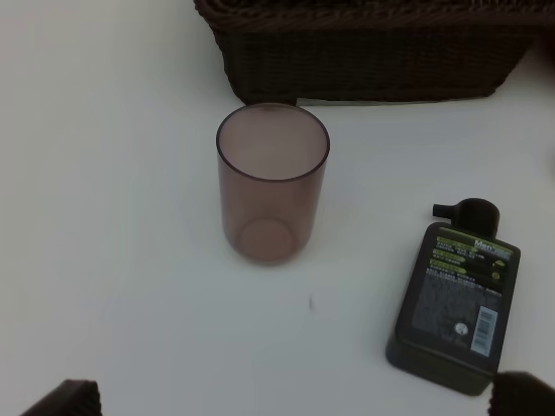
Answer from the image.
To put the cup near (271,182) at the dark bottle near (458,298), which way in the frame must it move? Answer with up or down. Down.
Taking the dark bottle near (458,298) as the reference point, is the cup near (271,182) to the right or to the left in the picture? Left.
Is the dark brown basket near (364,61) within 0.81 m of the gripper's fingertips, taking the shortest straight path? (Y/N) Y.
